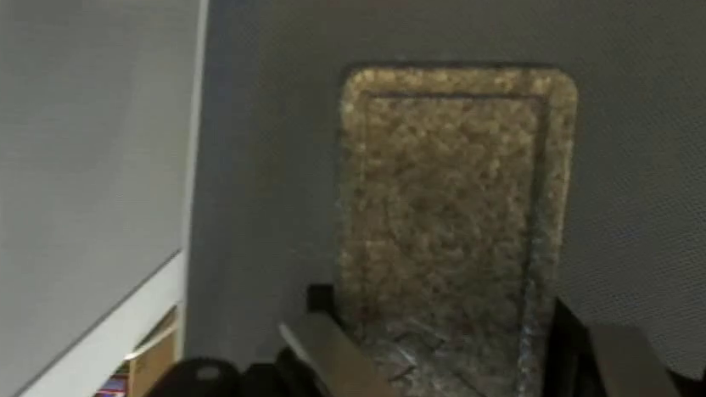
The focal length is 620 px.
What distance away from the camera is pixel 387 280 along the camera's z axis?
0.446 feet

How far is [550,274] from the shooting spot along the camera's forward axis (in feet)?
0.448

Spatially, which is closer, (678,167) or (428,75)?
(428,75)

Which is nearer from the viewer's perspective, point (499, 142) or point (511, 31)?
point (499, 142)

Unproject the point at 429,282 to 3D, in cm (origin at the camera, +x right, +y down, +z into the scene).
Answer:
(1.7, 1.8, 13.6)

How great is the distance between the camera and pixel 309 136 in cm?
23.1

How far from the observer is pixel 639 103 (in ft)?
0.712

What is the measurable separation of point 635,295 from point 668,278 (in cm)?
1.2

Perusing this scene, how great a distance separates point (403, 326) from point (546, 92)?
58 mm

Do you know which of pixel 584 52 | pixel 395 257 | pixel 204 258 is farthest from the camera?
pixel 204 258

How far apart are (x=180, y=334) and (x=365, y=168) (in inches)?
6.16

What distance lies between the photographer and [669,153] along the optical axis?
0.219 metres

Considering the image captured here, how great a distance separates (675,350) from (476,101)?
15.4 cm

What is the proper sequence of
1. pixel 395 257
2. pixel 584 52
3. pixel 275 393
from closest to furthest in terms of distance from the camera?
pixel 275 393 < pixel 395 257 < pixel 584 52

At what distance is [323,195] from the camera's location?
23.5 centimetres

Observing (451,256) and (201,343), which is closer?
(451,256)

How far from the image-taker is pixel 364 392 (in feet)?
0.333

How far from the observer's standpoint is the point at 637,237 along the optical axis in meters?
0.226

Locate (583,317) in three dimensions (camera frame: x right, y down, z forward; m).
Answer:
(0.085, 0.044, 0.233)

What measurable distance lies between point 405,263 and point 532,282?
0.091ft

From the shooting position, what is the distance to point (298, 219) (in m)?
0.238

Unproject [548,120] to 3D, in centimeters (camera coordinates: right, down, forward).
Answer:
(4.1, -1.6, 13.4)

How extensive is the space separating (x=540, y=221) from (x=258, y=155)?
4.99 inches
